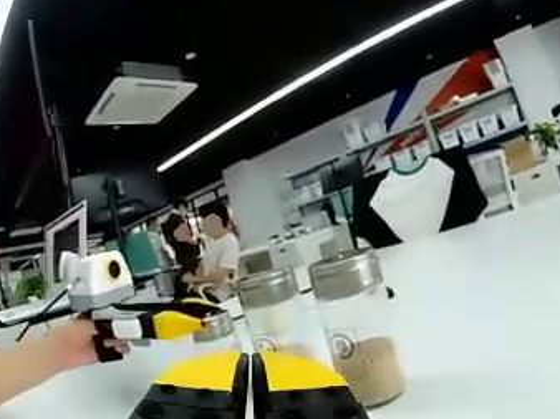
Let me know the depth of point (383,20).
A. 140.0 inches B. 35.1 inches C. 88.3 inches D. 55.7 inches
A. 140.0 inches

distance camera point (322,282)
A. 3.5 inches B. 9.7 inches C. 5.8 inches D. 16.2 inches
B. 9.7 inches

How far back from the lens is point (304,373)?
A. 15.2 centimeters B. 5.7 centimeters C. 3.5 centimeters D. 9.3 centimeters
D. 9.3 centimeters

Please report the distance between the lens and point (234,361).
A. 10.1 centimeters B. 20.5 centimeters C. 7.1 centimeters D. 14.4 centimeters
A. 10.1 centimeters

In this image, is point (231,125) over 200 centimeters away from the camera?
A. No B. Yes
B. Yes

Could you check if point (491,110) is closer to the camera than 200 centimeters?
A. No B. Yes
A. No

